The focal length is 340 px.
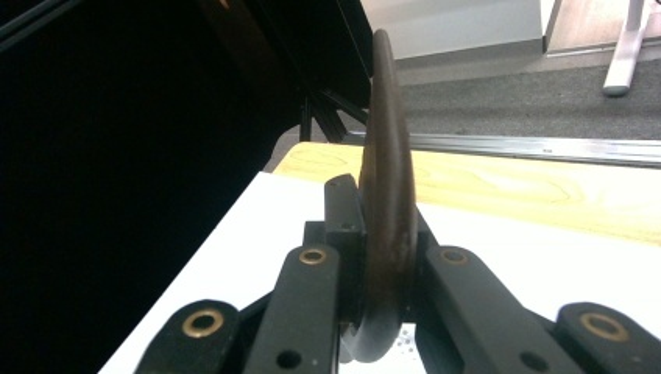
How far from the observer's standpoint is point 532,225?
12.51 inches

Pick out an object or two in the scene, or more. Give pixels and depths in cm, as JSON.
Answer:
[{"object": "blade", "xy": [384, 195], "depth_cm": 7.4}, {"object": "wooden strip", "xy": [544, 187], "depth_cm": 35.9}]

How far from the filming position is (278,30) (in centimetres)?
130.0

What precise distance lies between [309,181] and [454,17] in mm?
1402

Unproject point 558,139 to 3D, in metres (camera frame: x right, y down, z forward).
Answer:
(0.738, -0.155, 1.078)

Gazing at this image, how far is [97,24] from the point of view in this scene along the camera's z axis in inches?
37.16

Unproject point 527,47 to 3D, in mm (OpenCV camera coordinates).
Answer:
(868, -613, 1468)

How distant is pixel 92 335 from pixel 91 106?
711 millimetres

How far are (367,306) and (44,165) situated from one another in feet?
3.743

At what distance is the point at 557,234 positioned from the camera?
30.2 centimetres

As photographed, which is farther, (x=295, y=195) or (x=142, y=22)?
(x=142, y=22)

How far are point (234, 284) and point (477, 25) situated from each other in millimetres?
1577

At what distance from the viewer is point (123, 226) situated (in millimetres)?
1090

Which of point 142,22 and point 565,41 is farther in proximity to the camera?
point 565,41

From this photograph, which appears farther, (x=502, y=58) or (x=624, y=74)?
(x=502, y=58)

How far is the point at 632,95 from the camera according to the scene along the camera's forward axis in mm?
1082

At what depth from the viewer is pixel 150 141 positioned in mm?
1120

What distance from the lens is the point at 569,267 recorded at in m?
0.280
